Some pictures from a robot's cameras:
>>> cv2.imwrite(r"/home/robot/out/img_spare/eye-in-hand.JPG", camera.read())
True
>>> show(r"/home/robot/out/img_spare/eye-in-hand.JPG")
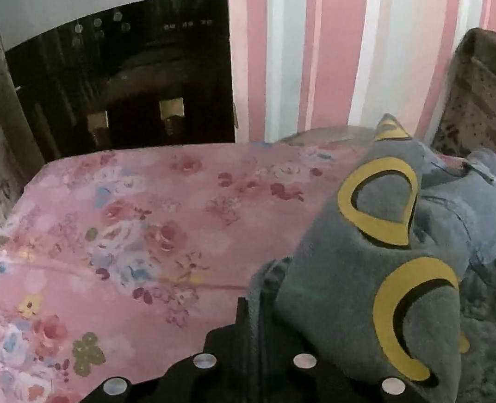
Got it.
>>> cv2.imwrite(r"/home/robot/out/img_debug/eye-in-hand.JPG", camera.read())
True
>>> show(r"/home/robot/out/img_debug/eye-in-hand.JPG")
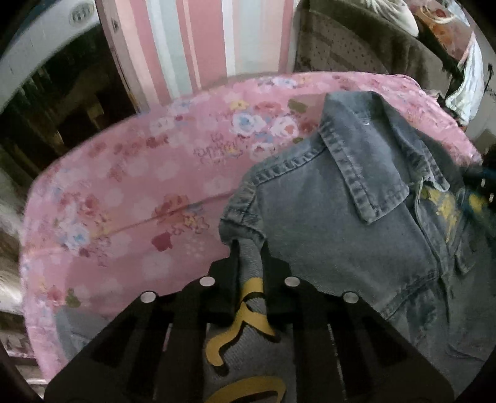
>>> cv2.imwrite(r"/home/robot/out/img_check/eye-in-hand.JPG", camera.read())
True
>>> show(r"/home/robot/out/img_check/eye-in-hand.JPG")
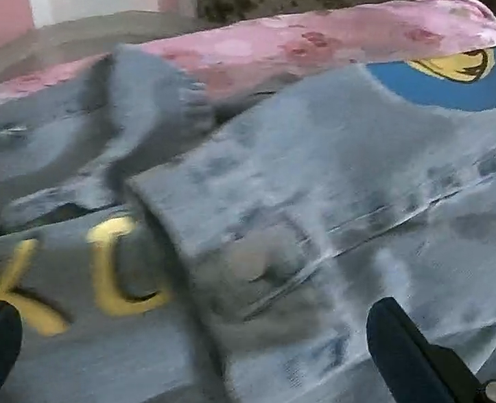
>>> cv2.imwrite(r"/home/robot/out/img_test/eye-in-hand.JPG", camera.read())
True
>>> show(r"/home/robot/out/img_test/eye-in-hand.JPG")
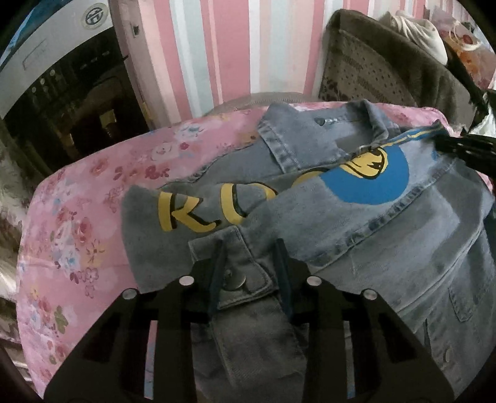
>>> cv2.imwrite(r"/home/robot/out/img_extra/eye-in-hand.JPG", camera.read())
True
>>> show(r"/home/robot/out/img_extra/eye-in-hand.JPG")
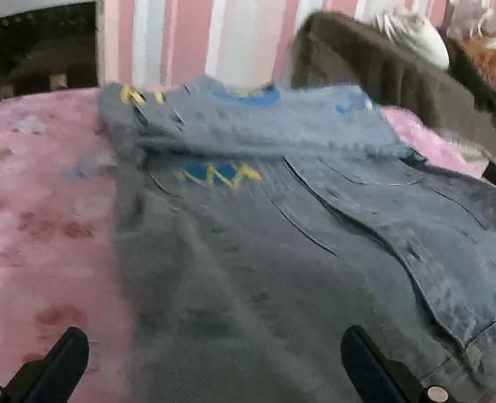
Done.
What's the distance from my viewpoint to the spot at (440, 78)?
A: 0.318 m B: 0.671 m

B: 0.671 m

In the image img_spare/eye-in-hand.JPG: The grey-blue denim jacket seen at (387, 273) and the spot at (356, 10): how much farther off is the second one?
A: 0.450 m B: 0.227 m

A: 0.450 m

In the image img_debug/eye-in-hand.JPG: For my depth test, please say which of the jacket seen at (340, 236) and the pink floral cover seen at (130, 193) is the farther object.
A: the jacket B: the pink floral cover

B: the pink floral cover

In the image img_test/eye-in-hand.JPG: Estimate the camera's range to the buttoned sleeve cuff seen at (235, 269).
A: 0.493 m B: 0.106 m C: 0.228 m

B: 0.106 m

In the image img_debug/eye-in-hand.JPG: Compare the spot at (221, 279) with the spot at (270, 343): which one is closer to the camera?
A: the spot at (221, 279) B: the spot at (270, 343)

B: the spot at (270, 343)

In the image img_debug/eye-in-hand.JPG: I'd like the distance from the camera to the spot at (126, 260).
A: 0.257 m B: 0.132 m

B: 0.132 m

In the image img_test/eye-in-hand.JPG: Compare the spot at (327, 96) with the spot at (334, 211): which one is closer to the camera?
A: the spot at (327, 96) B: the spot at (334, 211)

B: the spot at (334, 211)

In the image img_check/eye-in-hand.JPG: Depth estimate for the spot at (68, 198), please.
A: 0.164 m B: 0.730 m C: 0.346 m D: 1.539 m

A: 0.164 m

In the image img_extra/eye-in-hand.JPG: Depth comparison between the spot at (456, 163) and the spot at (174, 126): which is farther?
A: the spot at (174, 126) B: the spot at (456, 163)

B: the spot at (456, 163)

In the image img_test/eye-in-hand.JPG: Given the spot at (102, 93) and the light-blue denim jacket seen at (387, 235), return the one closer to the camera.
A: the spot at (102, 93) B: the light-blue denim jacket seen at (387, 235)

B: the light-blue denim jacket seen at (387, 235)

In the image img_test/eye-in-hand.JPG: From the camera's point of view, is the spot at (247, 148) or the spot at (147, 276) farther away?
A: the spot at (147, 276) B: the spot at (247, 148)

B: the spot at (247, 148)

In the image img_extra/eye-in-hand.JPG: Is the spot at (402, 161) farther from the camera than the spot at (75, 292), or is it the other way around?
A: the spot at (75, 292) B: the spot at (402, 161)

B: the spot at (402, 161)

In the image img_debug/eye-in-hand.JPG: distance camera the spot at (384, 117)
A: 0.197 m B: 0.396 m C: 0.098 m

A: 0.197 m

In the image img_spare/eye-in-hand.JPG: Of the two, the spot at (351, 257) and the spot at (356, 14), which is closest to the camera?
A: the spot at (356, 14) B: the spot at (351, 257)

B: the spot at (351, 257)

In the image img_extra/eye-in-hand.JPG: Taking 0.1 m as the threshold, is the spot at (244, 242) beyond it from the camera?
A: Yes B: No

A: Yes

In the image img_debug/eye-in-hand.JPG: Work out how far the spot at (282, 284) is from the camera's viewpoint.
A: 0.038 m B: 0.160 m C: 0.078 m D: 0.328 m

C: 0.078 m

